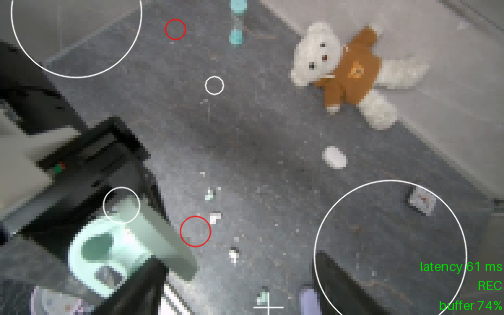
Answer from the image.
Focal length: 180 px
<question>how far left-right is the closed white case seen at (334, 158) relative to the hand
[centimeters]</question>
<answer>24.0 right</answer>
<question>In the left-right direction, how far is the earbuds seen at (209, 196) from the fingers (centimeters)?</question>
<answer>6.9 left</answer>
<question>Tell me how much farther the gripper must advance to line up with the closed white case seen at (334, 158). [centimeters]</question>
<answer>33.5</answer>
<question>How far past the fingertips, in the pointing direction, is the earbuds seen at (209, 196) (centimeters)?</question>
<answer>26.3</answer>
